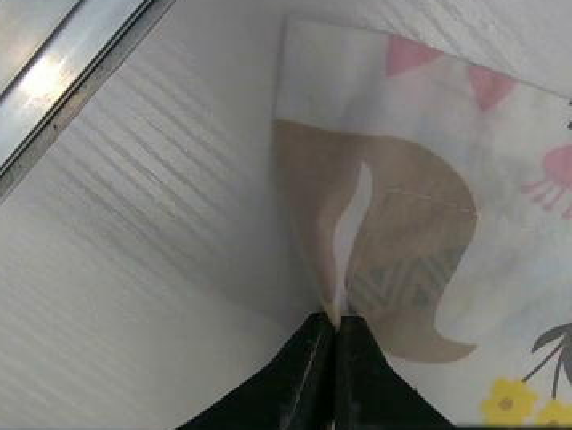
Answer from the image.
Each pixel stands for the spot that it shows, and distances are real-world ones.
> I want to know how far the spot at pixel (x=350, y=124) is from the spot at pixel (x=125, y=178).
4.9 cm.
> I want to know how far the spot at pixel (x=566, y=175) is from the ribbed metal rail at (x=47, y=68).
11.0 cm.
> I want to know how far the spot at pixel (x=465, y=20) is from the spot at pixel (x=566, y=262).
5.8 cm.
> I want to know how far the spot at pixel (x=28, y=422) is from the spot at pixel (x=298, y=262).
8.3 cm.
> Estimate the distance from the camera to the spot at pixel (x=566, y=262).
13.5 cm.
